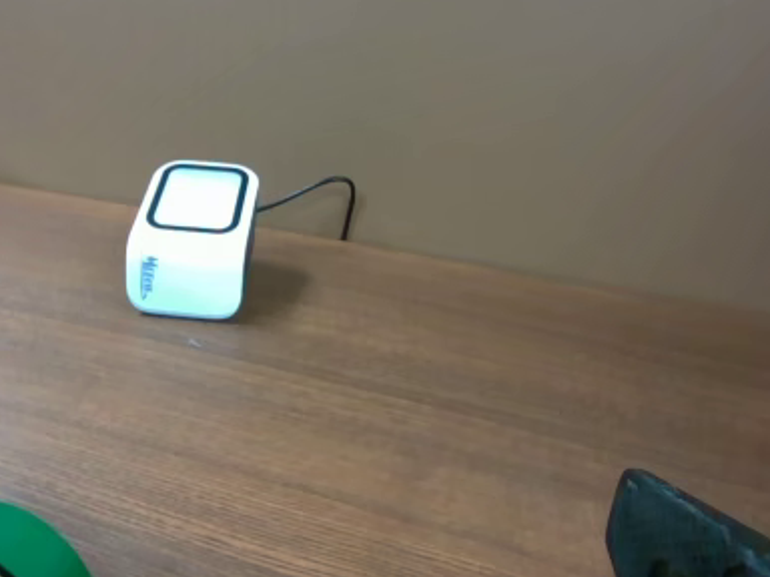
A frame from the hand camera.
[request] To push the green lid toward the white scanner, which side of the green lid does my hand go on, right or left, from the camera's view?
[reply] left
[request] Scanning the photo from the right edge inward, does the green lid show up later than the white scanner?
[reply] yes
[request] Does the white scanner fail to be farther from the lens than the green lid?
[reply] no
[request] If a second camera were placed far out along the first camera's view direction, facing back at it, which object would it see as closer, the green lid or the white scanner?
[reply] the white scanner
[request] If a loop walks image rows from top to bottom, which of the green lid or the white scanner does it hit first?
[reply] the white scanner
